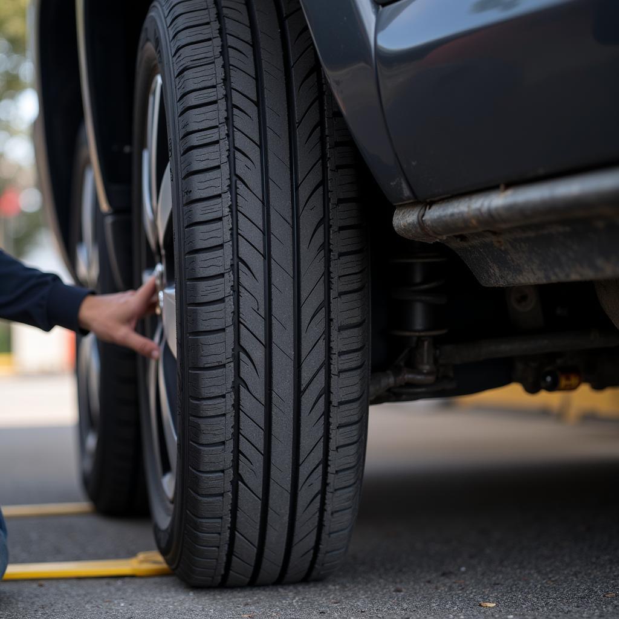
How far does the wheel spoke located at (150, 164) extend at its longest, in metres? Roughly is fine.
0.22 metres
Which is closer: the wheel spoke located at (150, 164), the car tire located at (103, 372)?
the wheel spoke
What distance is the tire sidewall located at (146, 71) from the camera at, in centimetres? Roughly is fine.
171 centimetres
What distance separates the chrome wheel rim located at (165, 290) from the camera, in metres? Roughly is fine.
1.63 metres
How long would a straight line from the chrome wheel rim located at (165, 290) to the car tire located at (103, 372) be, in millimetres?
517 millimetres
